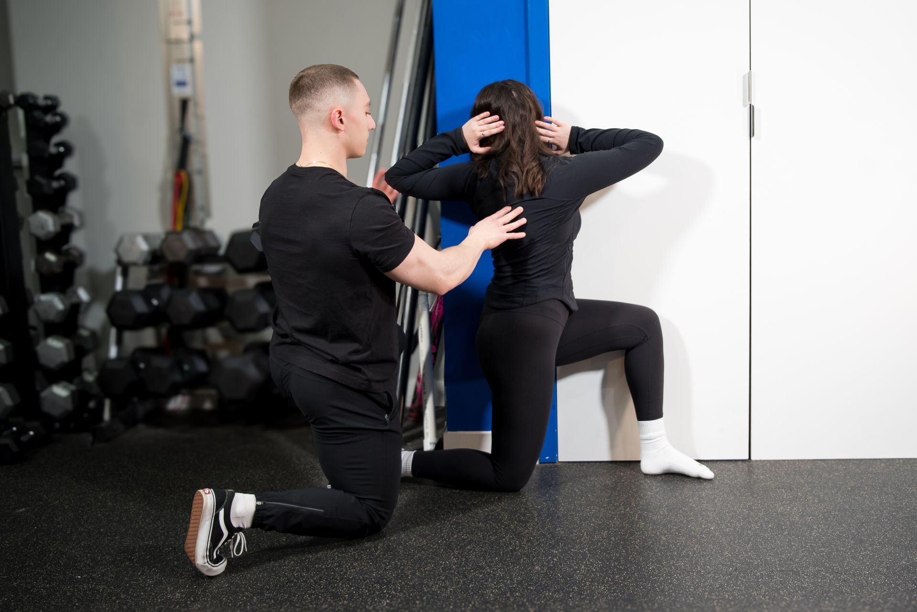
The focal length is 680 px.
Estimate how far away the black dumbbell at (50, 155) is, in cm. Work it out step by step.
Opposite edges: (28, 151), (73, 151)
Actual span ≈ 21.2 cm
Apparent span = 73 - 28 = 45 px
Distance from the camera = focal length × actual span / apparent span = 680 × 21.2 / 45 = 320.4 cm
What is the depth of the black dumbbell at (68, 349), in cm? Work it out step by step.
Opposite edges: (38, 361), (91, 330)
Actual span ≈ 28.6 cm
Apparent span = √((91 - 38)² + (361 - 330)²) = 61 px
Distance from the camera = focal length × actual span / apparent span = 680 × 28.6 / 61 = 318.8 cm
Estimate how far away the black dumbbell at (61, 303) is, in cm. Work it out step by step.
Opposite edges: (35, 310), (90, 299)
Actual span ≈ 26.1 cm
Apparent span = √((90 - 35)² + (310 - 299)²) = 56 px
Distance from the camera = focal length × actual span / apparent span = 680 × 26.1 / 56 = 316.9 cm
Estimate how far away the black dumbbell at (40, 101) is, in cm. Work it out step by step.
Opposite edges: (14, 100), (60, 104)
Actual span ≈ 20.5 cm
Apparent span = √((60 - 14)² + (104 - 100)²) = 46 px
Distance from the camera = focal length × actual span / apparent span = 680 × 20.5 / 46 = 303.0 cm
